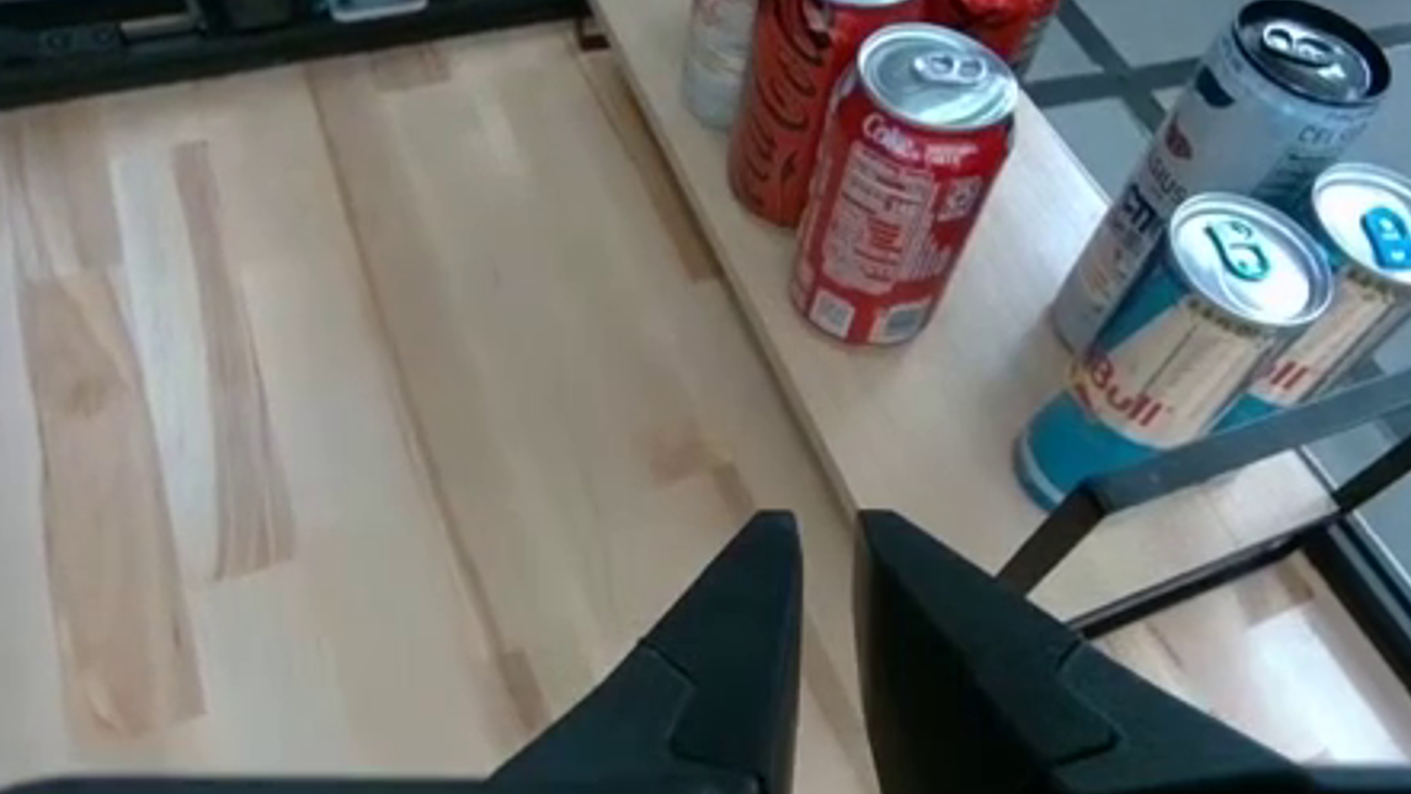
Question: How much length does the red can at (897,180) have? Answer in a sentence.
Answer: The object referred to as the red can at (897,180) is roughly 5.0 inches long.

Question: need width of the red can at (897,180)
Answer in a sentence.
Answer: A gripper closing on the red can at (897,180) needs an opening of about 2.5 inches.

Question: In the actual world, the shelf at (945,427) is how far from the red can at (897,180)? Answer in a sentence.
Answer: The actual distance between the shelf at (945,427) and the red can at (897,180) is close to 4.5 inches.

Question: Distance from camera: which is greater, the red can at (897,180) or the shelf at (945,427)? Answer in a sentence.
Answer: Between the red can at (897,180) and the shelf at (945,427), the one lying at greater depth is the shelf.

